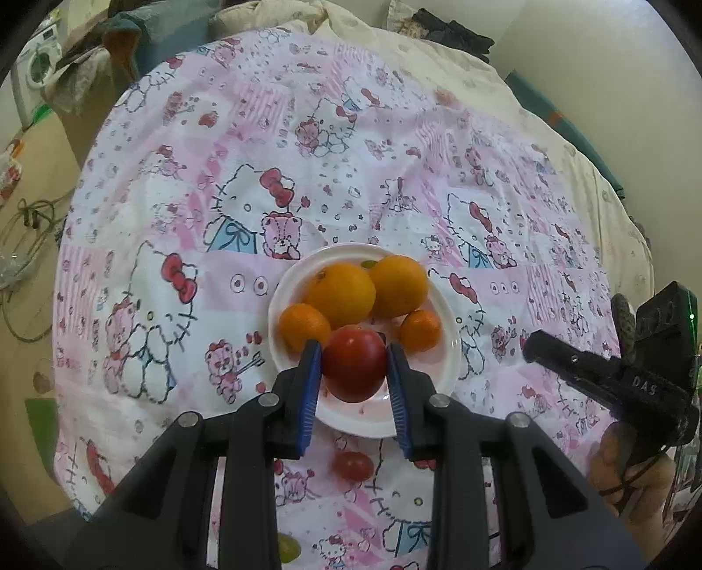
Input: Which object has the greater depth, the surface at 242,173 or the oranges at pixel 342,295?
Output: surface at 242,173
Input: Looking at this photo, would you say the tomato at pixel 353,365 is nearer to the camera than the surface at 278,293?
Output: yes
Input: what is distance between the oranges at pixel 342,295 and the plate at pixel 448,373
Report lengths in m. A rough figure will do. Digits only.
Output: 0.14
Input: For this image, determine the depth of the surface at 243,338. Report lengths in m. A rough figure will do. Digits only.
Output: 0.22
